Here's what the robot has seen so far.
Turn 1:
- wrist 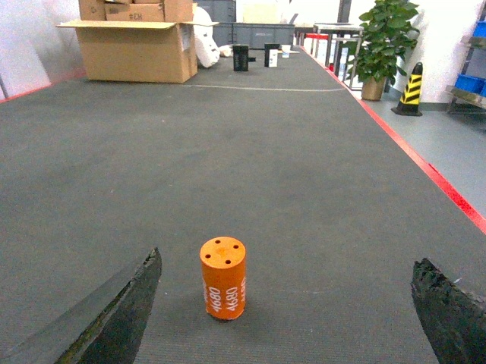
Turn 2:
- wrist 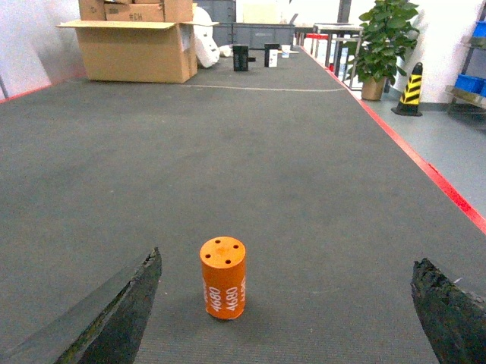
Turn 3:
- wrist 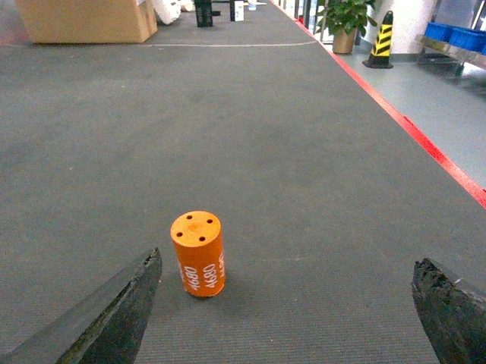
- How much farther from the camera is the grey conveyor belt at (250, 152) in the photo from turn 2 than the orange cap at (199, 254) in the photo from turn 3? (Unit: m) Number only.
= 0.470
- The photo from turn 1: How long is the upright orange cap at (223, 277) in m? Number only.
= 0.089
